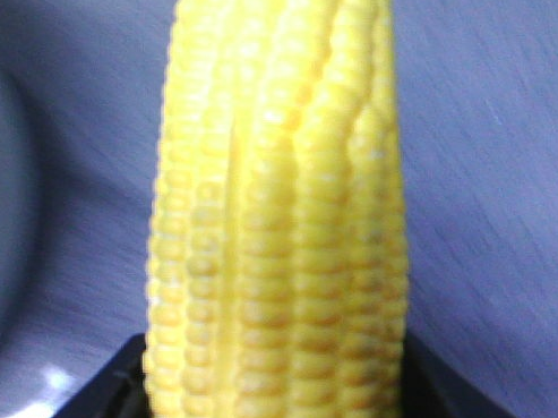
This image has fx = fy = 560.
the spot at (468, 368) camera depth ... 269 millimeters
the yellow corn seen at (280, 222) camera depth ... 81 millimeters
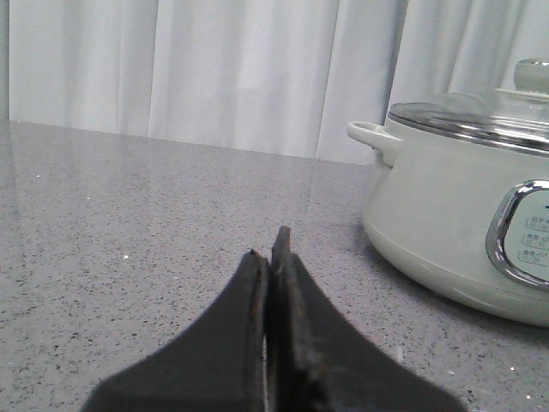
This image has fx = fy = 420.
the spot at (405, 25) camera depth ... 702 millimeters
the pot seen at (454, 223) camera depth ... 303 millimeters
